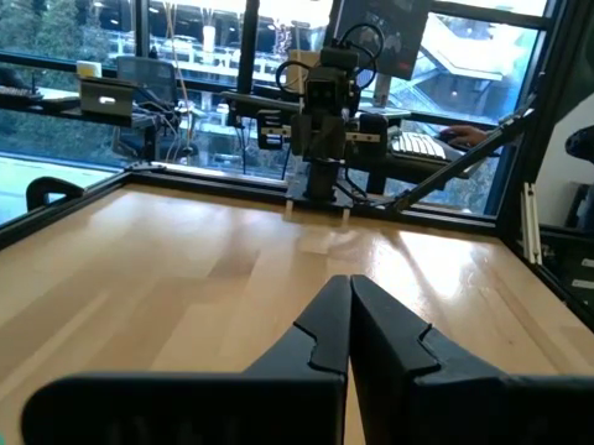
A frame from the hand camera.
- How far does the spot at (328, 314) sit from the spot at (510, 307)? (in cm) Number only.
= 51
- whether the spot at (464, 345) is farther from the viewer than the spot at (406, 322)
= yep
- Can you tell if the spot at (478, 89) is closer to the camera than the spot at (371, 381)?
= nope
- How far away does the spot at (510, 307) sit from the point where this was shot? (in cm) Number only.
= 51
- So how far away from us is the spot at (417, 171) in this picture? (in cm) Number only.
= 105
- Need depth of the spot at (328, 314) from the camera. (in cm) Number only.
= 8
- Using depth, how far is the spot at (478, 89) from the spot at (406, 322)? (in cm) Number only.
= 385
